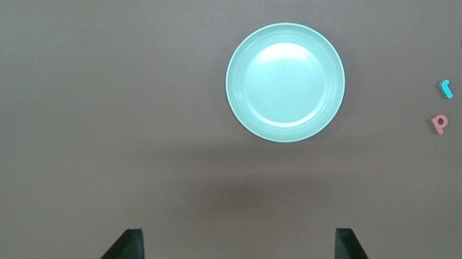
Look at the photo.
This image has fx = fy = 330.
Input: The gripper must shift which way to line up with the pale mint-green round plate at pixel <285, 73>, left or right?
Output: right
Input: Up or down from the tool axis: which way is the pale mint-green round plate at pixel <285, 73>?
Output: up
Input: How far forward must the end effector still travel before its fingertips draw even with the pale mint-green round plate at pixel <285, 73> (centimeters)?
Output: 40.4 cm
